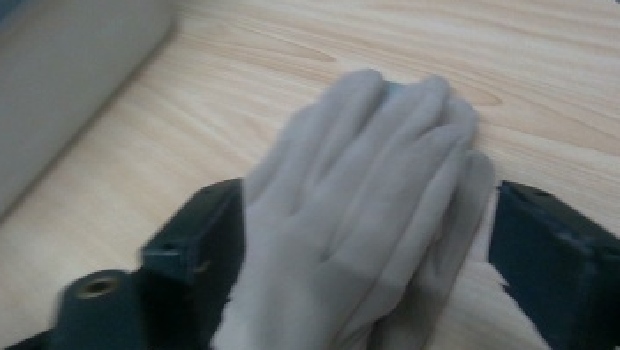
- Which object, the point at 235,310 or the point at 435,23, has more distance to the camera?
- The point at 435,23 is deeper.
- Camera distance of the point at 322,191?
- Roughly 0.171 meters.
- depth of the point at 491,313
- It's 0.138 meters away.
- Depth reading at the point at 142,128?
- Its depth is about 0.252 meters.
